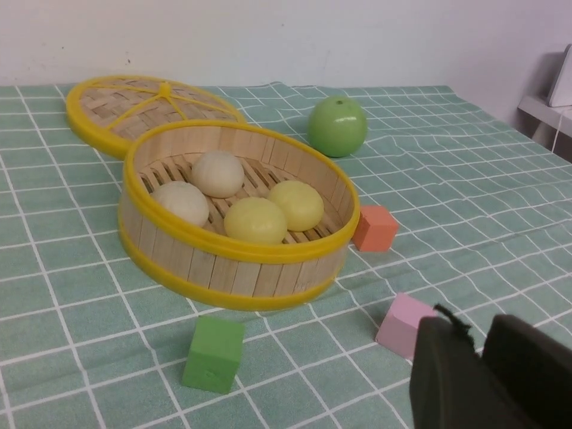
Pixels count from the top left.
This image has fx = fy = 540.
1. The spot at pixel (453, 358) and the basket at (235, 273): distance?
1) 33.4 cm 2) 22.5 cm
1
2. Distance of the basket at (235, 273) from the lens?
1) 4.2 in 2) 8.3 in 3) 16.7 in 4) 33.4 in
3
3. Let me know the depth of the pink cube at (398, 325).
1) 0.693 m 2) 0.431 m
2
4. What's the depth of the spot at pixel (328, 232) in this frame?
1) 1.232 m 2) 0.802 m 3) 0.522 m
3
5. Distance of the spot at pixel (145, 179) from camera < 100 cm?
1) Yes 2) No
1
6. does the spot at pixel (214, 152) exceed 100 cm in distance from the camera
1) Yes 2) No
2
